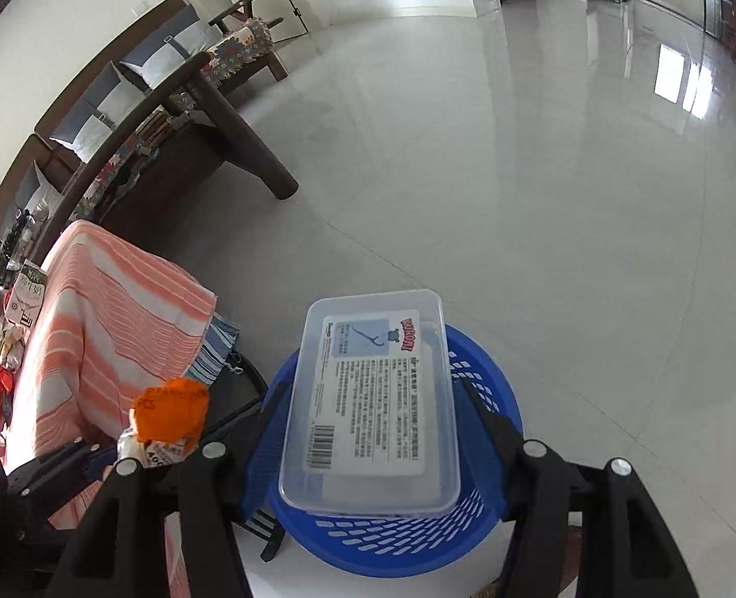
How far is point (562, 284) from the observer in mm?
513

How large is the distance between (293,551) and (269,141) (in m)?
1.311

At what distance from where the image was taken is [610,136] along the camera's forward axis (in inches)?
24.42

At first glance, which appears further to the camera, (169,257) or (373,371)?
(169,257)

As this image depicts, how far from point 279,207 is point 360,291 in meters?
0.410

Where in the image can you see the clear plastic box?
(372, 404)

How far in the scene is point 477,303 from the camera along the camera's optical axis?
21.88 inches

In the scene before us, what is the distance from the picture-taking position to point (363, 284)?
65.4cm

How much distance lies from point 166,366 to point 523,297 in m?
0.589

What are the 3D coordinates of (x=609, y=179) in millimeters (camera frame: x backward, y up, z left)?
(-568, 304, -595)

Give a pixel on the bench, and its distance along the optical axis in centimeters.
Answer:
(178,144), 79.3 centimeters

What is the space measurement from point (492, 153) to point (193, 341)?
78.7cm

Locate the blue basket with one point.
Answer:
[398,543]

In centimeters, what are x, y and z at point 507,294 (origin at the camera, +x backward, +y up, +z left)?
(-54.2, 0.9, -25.8)

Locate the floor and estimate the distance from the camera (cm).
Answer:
[526,179], 64.3 cm

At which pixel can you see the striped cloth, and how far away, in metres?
(101, 323), 0.249 metres

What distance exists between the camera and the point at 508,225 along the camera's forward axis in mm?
605

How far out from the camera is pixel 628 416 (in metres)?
0.369

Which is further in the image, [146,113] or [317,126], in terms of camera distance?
[317,126]

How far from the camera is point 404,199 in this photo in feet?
2.380

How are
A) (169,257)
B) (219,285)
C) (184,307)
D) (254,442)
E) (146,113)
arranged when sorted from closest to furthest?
1. (254,442)
2. (184,307)
3. (146,113)
4. (219,285)
5. (169,257)

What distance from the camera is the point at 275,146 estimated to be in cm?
106.7
